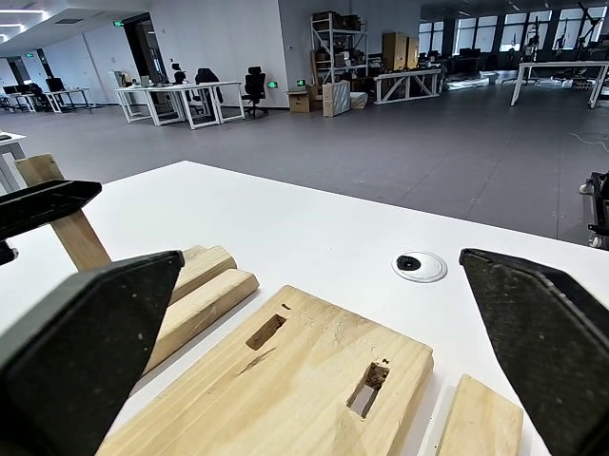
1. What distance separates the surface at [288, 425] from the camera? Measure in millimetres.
158 millimetres
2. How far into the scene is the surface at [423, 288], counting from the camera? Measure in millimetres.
291 millimetres
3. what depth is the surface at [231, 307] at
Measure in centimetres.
27.8 centimetres
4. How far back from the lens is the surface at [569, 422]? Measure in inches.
2.4 inches
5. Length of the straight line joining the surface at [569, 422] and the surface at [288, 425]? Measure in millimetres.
135 millimetres
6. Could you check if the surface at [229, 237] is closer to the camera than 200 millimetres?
no
